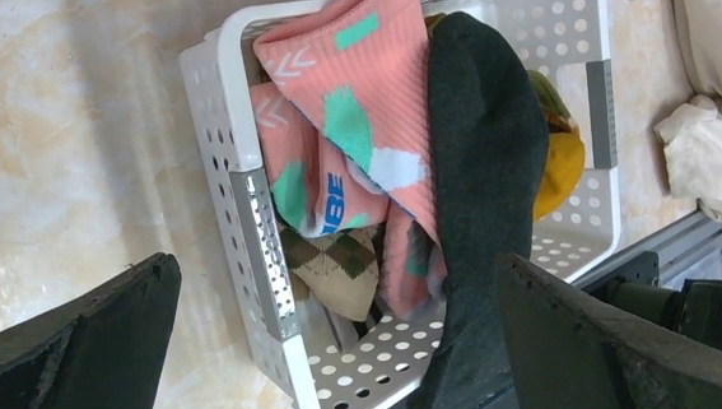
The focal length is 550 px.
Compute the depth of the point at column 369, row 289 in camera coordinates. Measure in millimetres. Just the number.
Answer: 319
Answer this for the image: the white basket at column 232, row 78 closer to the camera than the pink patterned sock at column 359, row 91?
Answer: yes
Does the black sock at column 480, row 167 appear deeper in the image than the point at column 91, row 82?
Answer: yes
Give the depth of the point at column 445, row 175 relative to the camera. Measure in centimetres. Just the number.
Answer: 28.9
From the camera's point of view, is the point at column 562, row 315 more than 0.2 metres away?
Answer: no
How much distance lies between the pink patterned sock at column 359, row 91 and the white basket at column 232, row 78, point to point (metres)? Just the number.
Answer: 0.078
